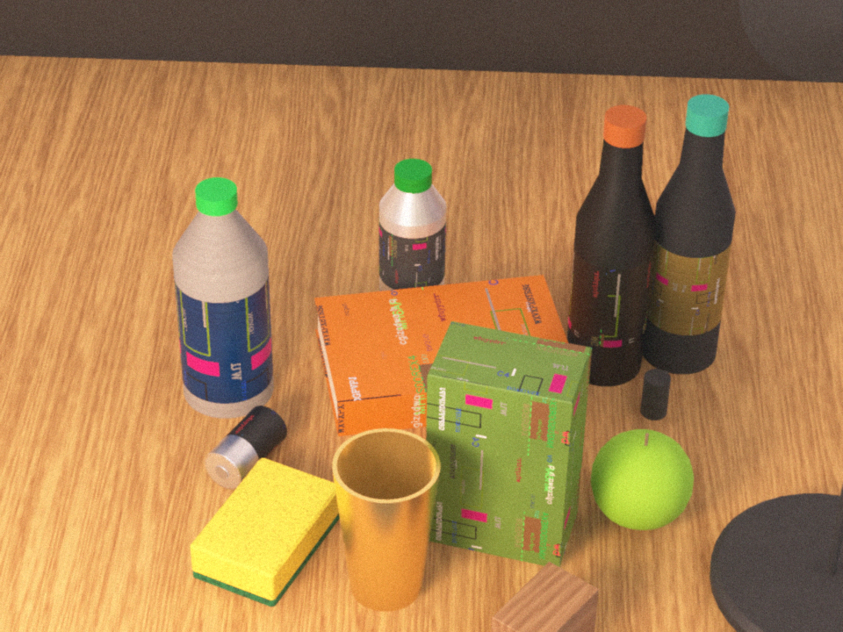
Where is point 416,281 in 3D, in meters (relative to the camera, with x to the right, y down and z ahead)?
(-0.004, -0.028, 1.620)

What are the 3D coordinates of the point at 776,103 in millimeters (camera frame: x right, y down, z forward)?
(332, -199, 1880)

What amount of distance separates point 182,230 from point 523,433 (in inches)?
19.13

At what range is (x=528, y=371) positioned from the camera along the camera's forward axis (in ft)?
4.387

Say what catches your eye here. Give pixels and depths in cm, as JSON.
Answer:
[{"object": "bottle", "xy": [223, 306], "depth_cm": 146.1}]

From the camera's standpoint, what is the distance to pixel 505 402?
1329 millimetres

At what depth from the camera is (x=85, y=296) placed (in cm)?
164.3

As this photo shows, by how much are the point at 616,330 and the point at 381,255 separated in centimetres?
21.3

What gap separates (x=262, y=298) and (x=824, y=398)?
44.1cm

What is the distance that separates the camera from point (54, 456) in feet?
4.904

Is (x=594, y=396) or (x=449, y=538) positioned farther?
(x=594, y=396)

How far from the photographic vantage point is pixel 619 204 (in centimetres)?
146.7

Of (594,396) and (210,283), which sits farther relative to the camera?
(594,396)

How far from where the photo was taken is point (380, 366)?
152.8cm

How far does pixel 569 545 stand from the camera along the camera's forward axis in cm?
143.1

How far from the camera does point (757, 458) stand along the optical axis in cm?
150.3

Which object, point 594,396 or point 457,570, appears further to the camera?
point 594,396

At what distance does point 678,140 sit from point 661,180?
0.221ft
